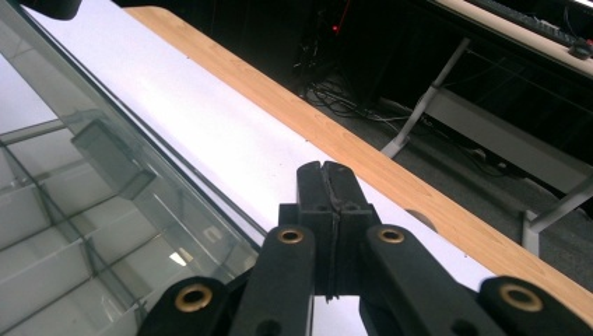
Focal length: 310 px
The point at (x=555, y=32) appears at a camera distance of 106.6 cm.
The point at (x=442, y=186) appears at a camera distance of 154.6 cm.
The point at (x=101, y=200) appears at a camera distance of 22.3 cm.
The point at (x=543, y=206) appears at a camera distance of 169.7 cm.
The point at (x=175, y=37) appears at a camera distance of 47.1 cm.
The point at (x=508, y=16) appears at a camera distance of 105.2 cm.
